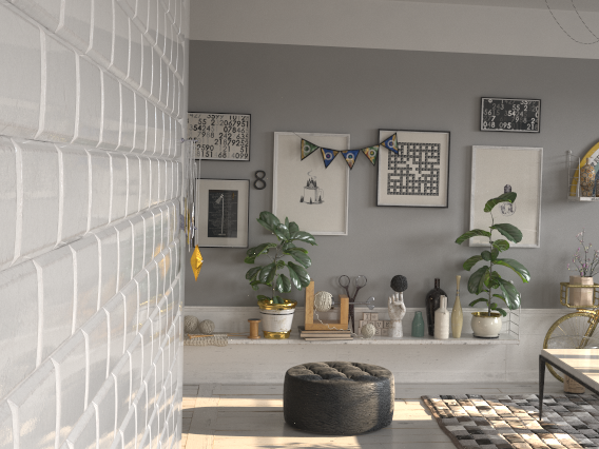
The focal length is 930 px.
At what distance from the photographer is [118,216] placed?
5.09 ft

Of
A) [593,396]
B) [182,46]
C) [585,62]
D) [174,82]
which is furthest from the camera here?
[585,62]

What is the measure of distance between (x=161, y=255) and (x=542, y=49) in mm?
5620

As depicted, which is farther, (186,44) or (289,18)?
(289,18)

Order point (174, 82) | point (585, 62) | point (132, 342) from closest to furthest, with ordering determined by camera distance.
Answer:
point (132, 342), point (174, 82), point (585, 62)

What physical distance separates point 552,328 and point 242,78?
3.10 metres

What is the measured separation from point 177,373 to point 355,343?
13.7 ft

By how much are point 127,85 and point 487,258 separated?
5.62m

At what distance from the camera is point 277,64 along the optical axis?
7199 mm

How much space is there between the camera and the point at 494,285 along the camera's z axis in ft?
23.4

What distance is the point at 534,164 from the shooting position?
7.33 metres

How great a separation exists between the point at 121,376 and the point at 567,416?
205 inches

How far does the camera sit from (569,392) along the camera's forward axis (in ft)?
22.9

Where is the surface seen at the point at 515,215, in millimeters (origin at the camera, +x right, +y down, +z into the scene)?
(1723, -72, 7343)

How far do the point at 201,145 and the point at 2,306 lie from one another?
6404 millimetres

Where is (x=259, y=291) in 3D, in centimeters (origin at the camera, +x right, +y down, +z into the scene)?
(-30, 52, 730)

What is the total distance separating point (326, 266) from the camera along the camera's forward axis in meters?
7.31

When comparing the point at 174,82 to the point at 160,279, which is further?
the point at 174,82

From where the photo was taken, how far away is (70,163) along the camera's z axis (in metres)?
1.12

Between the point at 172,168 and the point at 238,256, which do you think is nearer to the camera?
the point at 172,168

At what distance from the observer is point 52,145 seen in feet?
3.43

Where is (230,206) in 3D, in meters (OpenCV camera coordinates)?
(-0.52, -0.14, 7.22)

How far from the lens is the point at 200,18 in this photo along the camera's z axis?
23.5 feet
